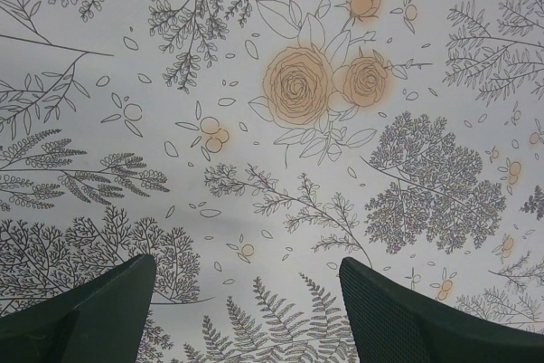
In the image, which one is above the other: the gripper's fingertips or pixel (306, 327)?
the gripper's fingertips
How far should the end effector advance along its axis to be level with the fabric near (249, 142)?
0.068 metres
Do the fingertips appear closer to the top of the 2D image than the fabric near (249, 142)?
no
